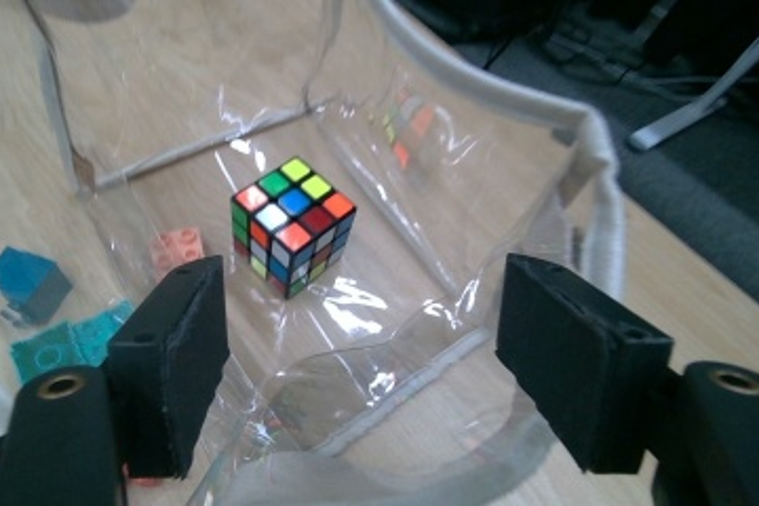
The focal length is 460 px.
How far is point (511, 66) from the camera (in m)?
1.600
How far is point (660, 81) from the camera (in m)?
1.629
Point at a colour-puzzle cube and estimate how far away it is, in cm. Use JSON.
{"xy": [292, 213], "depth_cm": 27.4}
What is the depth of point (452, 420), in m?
0.281
